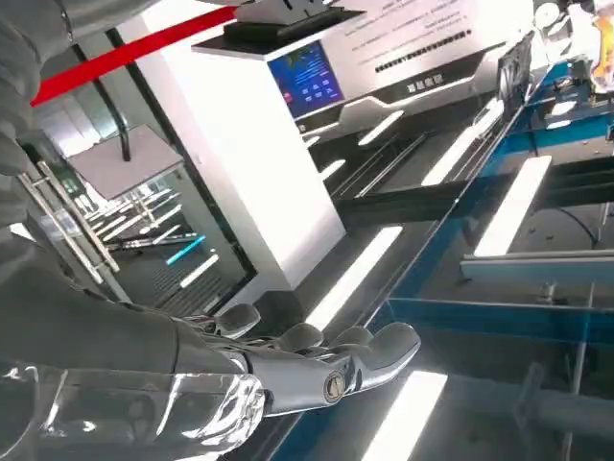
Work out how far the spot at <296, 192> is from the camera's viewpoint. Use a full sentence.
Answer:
From the viewpoint of this photo, the spot at <296, 192> is 401 cm away.
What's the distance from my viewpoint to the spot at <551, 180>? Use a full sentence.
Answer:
The distance between the camera and the spot at <551, 180> comes out to 344 cm.
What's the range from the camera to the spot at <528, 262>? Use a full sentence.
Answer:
Along the camera's viewing axis, the spot at <528, 262> is 249 cm out.
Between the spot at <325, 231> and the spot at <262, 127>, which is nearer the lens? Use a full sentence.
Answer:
Between the spot at <262, 127> and the spot at <325, 231>, the lens is nearest to the spot at <262, 127>.
